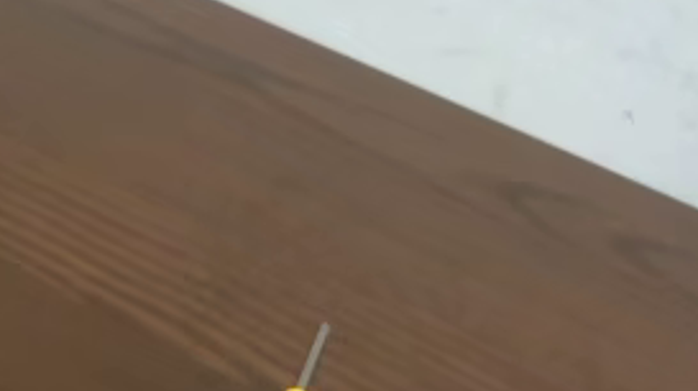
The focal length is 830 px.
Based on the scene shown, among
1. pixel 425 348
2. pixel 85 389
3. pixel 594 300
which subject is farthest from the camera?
pixel 594 300

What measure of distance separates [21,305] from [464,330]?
0.202m

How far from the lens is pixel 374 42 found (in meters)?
0.619

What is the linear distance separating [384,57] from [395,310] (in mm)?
270

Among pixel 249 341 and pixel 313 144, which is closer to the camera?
pixel 249 341

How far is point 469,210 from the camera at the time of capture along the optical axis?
0.502m

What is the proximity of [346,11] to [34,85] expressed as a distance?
0.235 metres

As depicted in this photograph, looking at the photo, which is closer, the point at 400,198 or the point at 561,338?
the point at 561,338

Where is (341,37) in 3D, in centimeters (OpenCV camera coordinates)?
(-0.6, -11.7, 62.6)

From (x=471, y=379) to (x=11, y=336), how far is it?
19.7 centimetres

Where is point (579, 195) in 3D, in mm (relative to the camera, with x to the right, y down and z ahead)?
(154, 1, 557)

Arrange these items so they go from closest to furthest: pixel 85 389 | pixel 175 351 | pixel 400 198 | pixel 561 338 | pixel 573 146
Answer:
pixel 85 389, pixel 175 351, pixel 561 338, pixel 400 198, pixel 573 146

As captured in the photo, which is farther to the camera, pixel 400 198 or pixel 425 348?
pixel 400 198

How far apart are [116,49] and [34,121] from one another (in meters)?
0.111

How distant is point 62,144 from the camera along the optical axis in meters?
0.439

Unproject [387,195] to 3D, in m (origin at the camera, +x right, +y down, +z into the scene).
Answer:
(0.022, 0.001, 0.489)

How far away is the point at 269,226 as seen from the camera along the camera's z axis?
1.409ft

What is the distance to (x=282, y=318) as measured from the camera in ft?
1.224

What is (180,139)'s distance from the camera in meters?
0.477

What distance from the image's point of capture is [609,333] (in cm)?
43.5

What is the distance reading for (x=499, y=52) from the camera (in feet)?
1.932

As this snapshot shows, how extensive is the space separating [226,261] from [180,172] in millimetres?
77

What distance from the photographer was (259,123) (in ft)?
1.698
